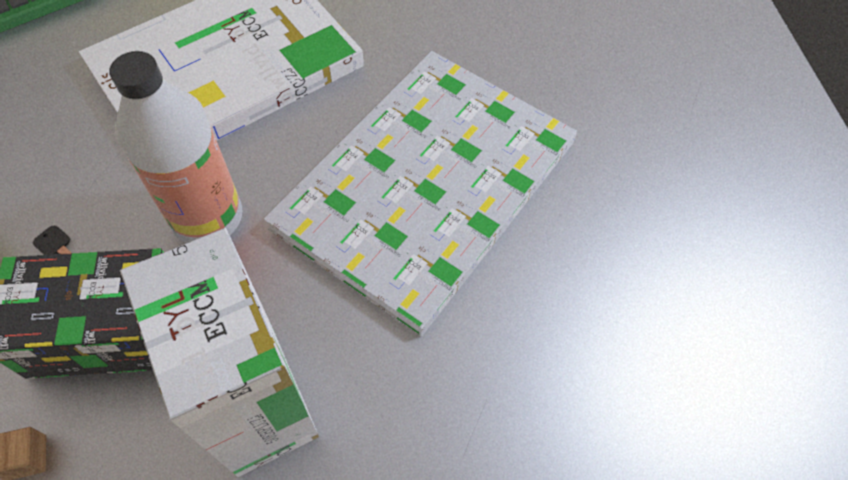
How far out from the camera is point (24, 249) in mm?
573

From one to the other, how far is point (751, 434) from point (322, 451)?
31.9 cm

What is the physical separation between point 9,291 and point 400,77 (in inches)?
15.20

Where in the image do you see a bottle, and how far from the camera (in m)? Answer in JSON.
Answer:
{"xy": [173, 150], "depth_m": 0.470}

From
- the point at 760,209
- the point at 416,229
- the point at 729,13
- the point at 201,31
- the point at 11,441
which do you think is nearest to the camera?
the point at 11,441

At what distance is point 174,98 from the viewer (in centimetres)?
46.2

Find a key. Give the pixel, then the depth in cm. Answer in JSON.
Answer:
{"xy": [52, 241], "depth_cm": 57.4}

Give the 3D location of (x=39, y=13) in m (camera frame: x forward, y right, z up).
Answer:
(0.700, -0.395, 0.233)

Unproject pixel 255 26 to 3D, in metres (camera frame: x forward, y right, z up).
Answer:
(0.676, -0.167, 0.212)

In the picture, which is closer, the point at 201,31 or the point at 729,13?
the point at 201,31

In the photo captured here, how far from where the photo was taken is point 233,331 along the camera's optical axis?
14.58 inches

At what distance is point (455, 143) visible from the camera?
2.014ft

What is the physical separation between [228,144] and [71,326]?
0.226 m

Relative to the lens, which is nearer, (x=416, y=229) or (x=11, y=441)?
(x=11, y=441)

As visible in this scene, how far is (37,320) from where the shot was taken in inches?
18.66

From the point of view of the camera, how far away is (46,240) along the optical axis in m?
0.574

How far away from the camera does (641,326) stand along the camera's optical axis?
21.66 inches

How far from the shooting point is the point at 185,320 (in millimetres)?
373

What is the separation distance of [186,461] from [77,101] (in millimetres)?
370
